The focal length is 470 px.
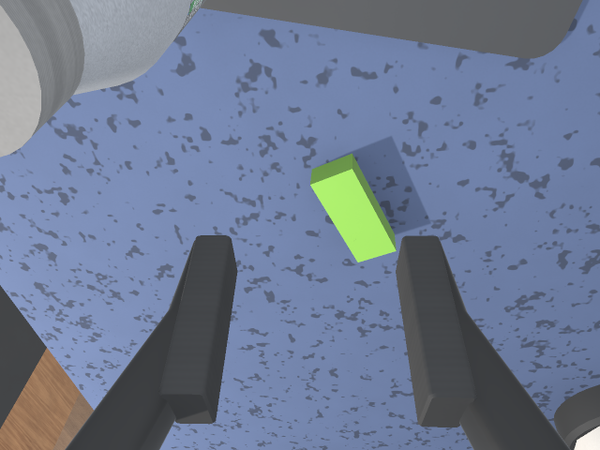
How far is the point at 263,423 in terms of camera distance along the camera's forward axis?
0.382 meters

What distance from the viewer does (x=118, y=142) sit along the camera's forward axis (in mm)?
217

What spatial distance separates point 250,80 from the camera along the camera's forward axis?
19.2 cm

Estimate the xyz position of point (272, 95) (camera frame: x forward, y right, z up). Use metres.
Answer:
(0.196, -0.011, 0.054)

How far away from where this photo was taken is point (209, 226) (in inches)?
9.70

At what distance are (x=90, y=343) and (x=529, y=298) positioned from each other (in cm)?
28.2

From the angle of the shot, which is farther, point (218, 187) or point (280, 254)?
point (280, 254)

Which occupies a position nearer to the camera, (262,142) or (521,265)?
(262,142)

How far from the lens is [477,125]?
0.197m

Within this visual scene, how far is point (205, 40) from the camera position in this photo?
18.3 centimetres

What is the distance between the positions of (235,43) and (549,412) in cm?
32.4

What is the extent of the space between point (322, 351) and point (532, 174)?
17.0 cm

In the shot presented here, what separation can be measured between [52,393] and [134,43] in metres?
1.291

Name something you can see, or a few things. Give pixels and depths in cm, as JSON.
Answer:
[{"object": "block", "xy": [353, 208], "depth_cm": 21.5}]

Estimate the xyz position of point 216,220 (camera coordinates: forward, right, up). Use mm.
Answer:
(244, -43, 2)

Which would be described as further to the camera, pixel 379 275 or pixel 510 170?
pixel 379 275

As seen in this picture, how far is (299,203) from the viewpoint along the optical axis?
23.2cm

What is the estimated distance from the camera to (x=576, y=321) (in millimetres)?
271
